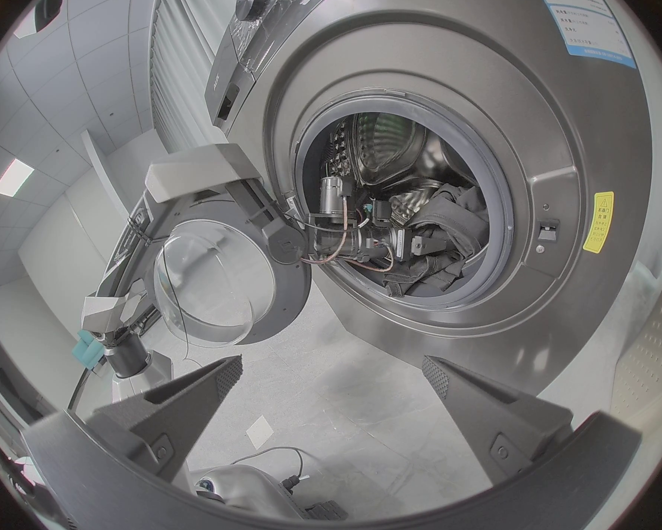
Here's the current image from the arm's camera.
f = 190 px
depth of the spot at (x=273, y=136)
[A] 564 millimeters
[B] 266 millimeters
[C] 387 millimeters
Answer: B
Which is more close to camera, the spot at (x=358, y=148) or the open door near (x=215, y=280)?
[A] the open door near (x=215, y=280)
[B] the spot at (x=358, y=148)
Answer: A
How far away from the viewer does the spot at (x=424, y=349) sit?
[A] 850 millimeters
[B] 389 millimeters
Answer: B
